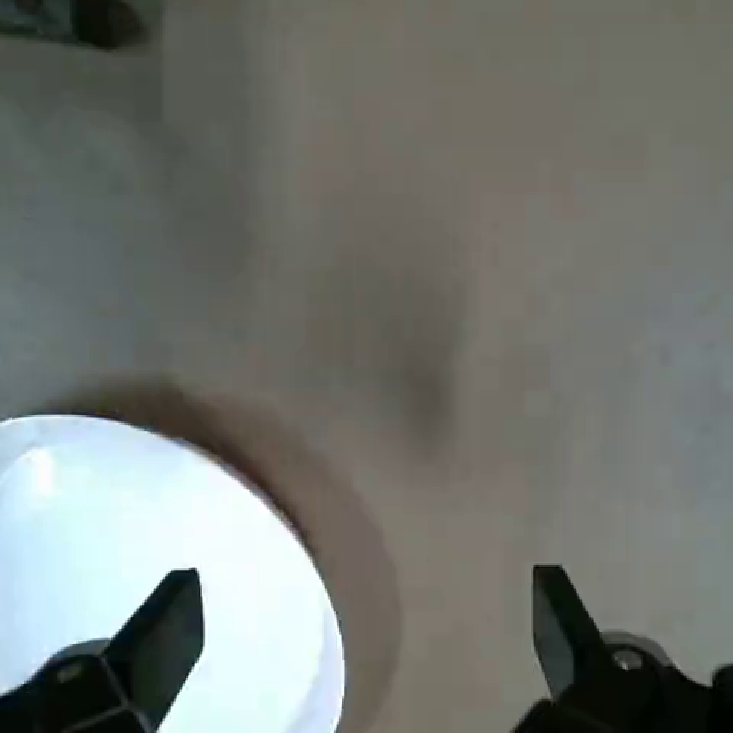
Question: To center the gripper on the plate near column 145, row 565, go left or right? Tell me briefly.
Answer: To center on the plate near column 145, row 565, the arm must translate left.

Question: Advance the TCP 5 cm along its approach direction: would it remain short of the plate near column 145, row 565? Yes or no?
Answer: yes

